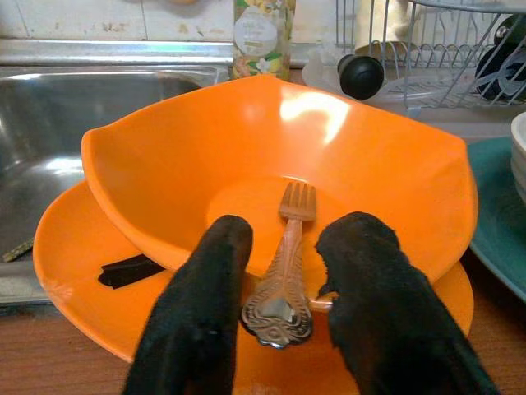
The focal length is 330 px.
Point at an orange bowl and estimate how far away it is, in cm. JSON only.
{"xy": [205, 154], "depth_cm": 22.7}
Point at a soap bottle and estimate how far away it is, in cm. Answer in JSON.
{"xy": [261, 20], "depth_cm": 42.1}
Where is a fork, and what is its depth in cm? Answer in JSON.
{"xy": [276, 316], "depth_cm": 9.3}
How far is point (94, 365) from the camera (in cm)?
14.8
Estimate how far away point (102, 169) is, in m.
0.16
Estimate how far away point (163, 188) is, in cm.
19.1
